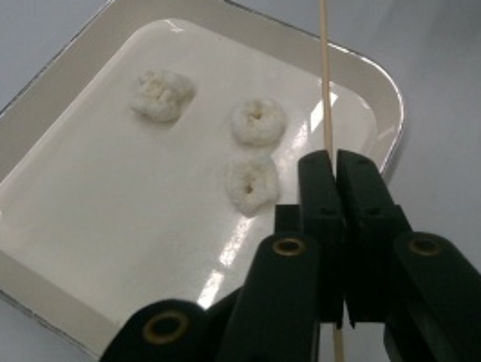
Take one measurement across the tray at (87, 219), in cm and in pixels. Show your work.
Real size ≈ 15.1 cm
Edges: (35, 316), (240, 7)
Apparent size = √((240 − 35)² + (316 − 7)²) = 371 px
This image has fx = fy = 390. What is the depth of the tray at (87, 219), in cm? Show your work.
Depth = focal length × real size ÷ apparent size = 390 × 15.1 ÷ 371 = 15.9 cm
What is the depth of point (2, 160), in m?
0.165
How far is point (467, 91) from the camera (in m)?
0.189
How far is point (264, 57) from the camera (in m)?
0.194
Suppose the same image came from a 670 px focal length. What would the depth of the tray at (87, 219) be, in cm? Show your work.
Depth = focal length × real size ÷ apparent size = 670 × 15.1 ÷ 371 = 27.3 cm
